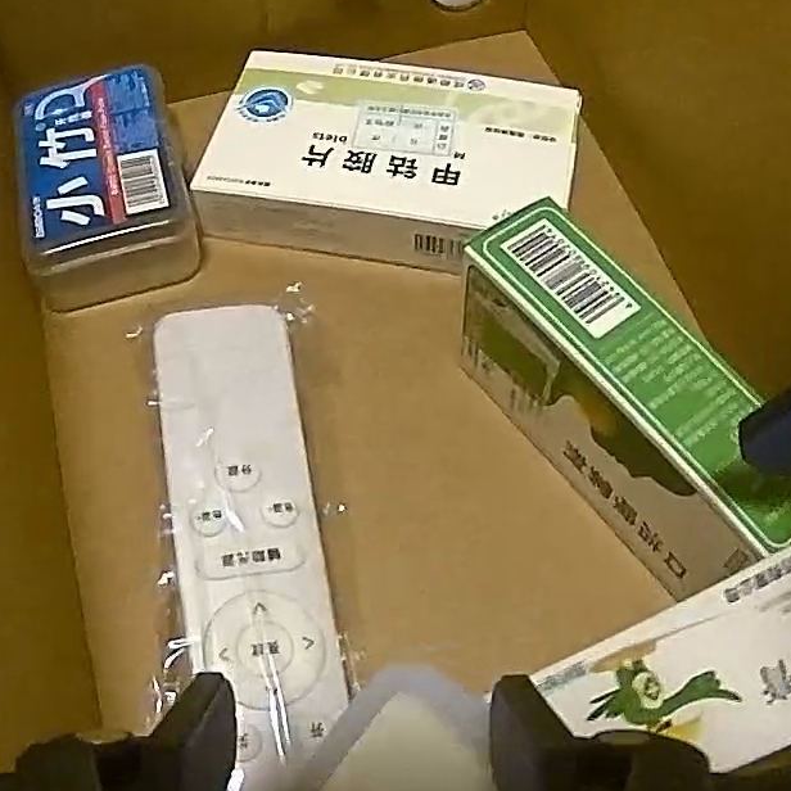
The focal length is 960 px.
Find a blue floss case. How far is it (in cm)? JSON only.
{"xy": [95, 171], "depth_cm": 28.8}
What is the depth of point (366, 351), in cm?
29.2
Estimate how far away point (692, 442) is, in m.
0.214
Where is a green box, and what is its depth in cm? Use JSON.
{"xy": [625, 402], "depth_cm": 22.0}
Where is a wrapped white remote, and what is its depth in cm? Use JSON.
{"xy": [248, 543], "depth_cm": 24.8}
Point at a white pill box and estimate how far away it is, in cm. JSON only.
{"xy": [384, 157], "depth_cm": 29.5}
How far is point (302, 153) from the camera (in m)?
0.297
